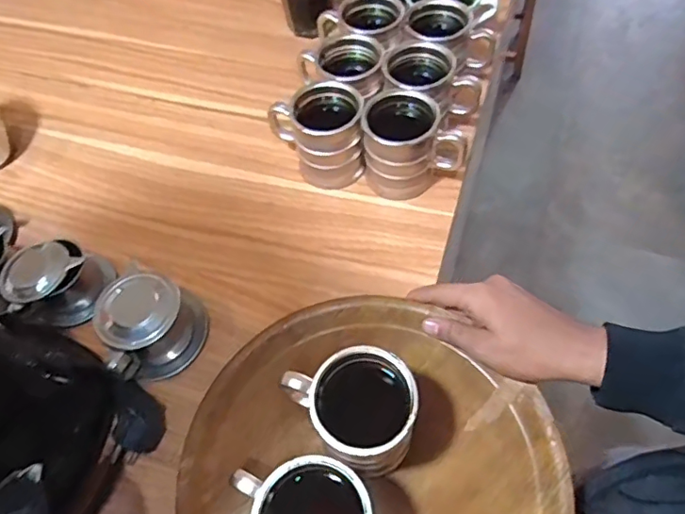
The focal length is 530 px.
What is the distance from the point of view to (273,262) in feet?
1.767

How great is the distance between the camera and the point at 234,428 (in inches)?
17.51

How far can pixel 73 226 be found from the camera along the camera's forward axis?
58.4 cm

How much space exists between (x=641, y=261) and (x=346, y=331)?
1456mm

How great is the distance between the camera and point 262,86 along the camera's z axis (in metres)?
0.686

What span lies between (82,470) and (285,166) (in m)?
0.358

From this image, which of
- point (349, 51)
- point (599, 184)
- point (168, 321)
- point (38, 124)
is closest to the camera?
point (168, 321)

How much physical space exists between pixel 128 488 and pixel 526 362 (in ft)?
1.108

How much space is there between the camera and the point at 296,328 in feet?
1.571

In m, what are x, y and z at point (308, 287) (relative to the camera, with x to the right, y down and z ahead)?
(-0.033, 0.029, 0.518)

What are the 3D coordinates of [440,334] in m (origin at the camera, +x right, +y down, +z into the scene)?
(0.085, 0.067, 0.461)

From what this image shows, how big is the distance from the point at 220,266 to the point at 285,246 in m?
0.068

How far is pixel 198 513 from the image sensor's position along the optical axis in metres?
0.412

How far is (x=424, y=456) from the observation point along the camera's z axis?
431mm

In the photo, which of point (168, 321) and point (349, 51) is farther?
point (349, 51)

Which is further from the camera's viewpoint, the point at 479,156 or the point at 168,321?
the point at 479,156

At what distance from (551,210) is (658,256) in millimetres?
349

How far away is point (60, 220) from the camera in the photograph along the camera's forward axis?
0.591 meters

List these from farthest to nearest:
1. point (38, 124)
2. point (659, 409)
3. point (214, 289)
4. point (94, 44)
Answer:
point (94, 44), point (38, 124), point (214, 289), point (659, 409)

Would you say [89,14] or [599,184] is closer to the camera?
[89,14]

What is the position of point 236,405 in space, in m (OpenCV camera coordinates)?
(-0.091, 0.126, 0.451)

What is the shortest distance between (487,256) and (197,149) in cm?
123.4

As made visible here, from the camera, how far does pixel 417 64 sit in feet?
1.910
